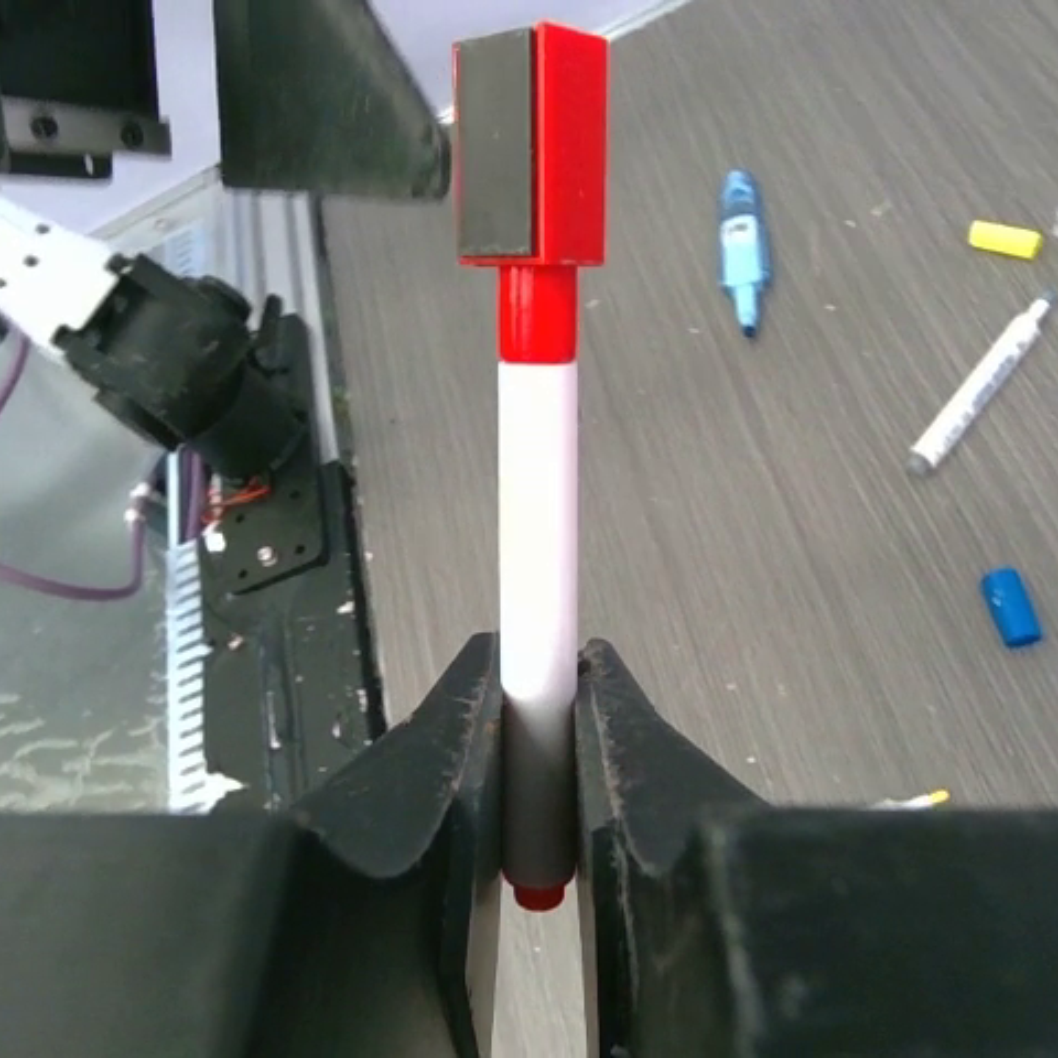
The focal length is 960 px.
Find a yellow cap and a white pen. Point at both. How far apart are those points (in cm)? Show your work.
Yellow cap: pixel (1003, 239), depth ≈ 47.0 cm
White pen: pixel (538, 552), depth ≈ 10.8 cm
Difference across the image ≈ 27.1 cm
Depth difference = 47.0 - 10.8 = 36.2 cm
Straight-line distance = √(difference across the image² + depth difference²) = √(27.1² + 36.2²) = 45.2 cm
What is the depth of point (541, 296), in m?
0.100
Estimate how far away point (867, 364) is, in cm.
47.7
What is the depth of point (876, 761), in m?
0.397
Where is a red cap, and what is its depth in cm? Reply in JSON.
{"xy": [532, 144], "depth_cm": 9.4}
